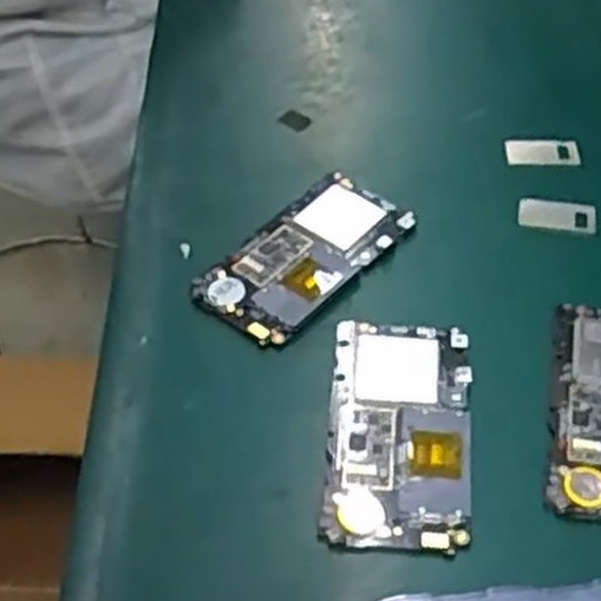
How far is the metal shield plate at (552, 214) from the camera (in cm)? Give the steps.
Endpoints: (517, 212), (596, 222)
Physical size ≈ 4.6 cm
Size in the image = √((596 − 517)² + (222 − 212)²) = 80 px
Focal length ≈ 940 px
Depth = focal length × physical size ÷ size in the image = 940 × 4.6 ÷ 80 = 54.0 cm
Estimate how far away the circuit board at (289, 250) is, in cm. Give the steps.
Endpoints: (228, 324), (373, 192)
Physical size ≈ 10.8 cm
Size in the image = √((373 − 228)² + (324 − 192)²) = 196 px
Depth = focal length × physical size ÷ size in the image = 940 × 10.8 ÷ 196 = 51.8 cm
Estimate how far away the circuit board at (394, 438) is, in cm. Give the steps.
Endpoints: (394, 326), (394, 550)
Physical size ≈ 10.5 cm
Size in the image = 550 − 326 = 224 px
Depth = focal length × physical size ÷ size in the image = 940 × 10.5 ÷ 224 = 44.1 cm
